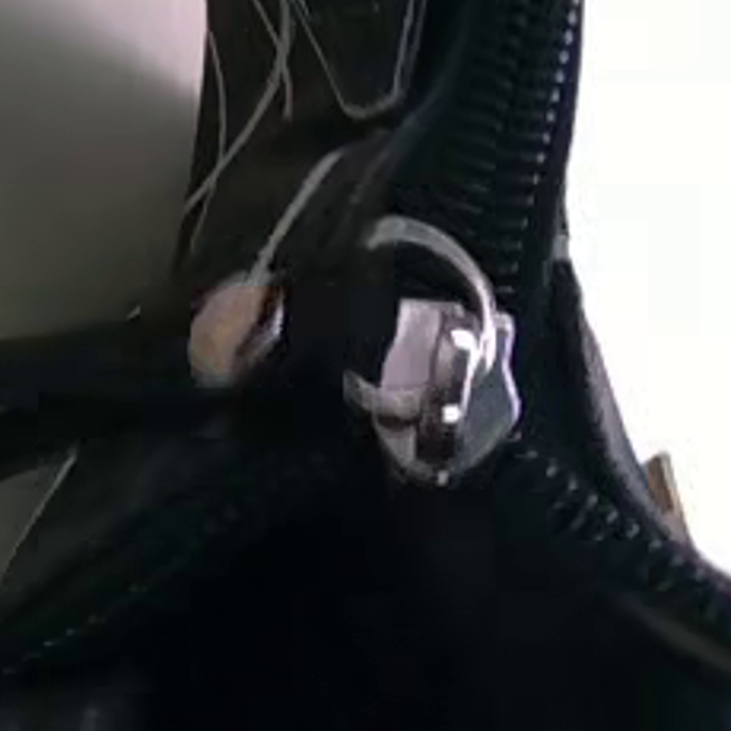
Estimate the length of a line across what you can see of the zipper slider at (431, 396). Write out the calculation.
Physical size ≈ 1.5 cm
Opposite edges: (420, 482), (453, 240)
Size in the image = √((453 - 420)² + (482 - 240)²) = 244 px
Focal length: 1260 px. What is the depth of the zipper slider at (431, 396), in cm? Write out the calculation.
Distance from the camera = focal length · physical size / size in the image = 1260 · 1.5 / 244 = 7.7 cm
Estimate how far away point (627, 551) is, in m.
0.072
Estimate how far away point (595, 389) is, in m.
0.078
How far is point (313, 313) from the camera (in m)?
0.079
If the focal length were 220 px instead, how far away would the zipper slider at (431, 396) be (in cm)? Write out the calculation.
Distance from the camera = focal length · physical size / size in the image = 220 · 1.5 / 244 = 1.4 cm
